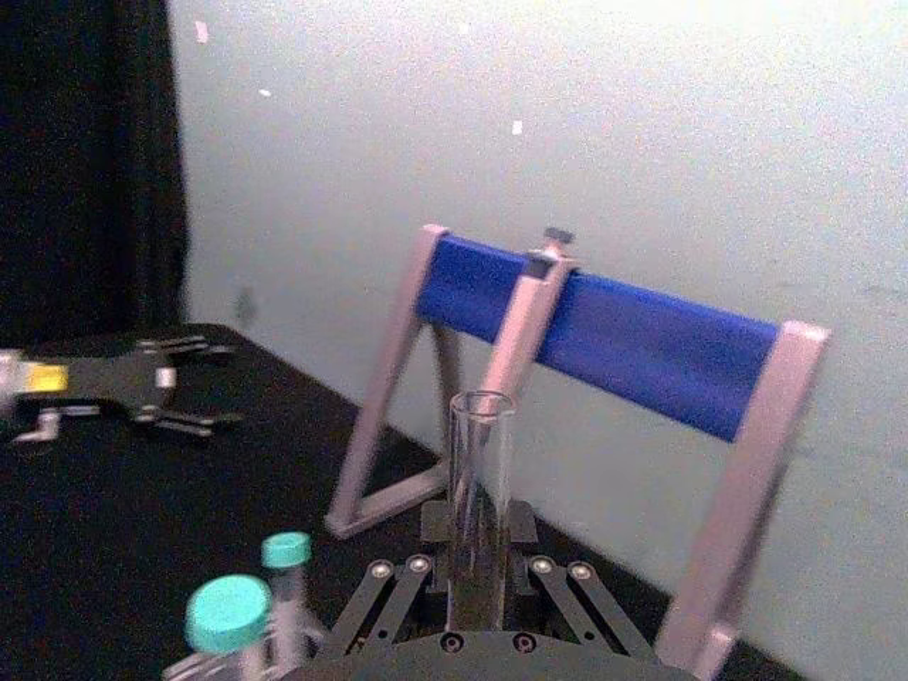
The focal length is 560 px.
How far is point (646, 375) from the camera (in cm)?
33.6
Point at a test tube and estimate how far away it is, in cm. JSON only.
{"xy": [480, 580], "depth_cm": 14.2}
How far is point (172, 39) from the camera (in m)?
0.906
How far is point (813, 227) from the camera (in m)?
0.370
